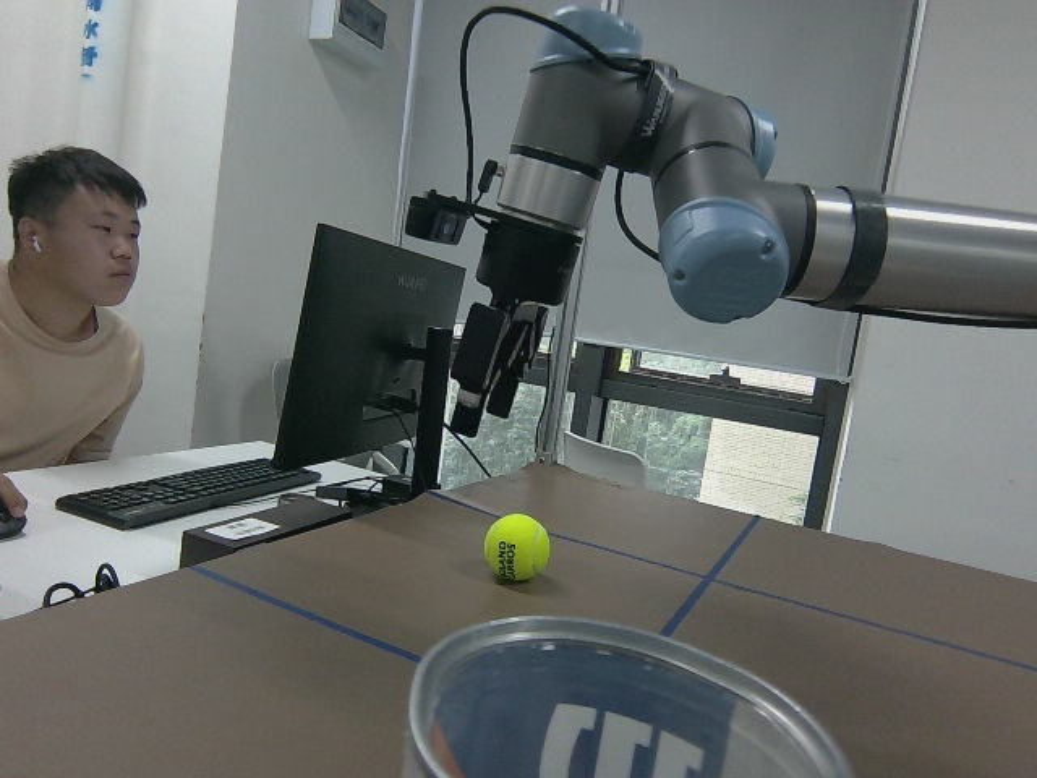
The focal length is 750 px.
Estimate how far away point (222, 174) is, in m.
2.124
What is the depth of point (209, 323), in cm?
217.7
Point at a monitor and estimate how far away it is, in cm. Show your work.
Location: (368, 373)
Edge pixels: (357, 452), (397, 247)
Apparent size = √((397 − 357)² + (452 − 247)²) = 209 px
Real size ≈ 31.2 cm
Distance = focal length × real size / apparent size = 750 × 31.2 / 209 = 112.0 cm
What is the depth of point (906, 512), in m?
2.257
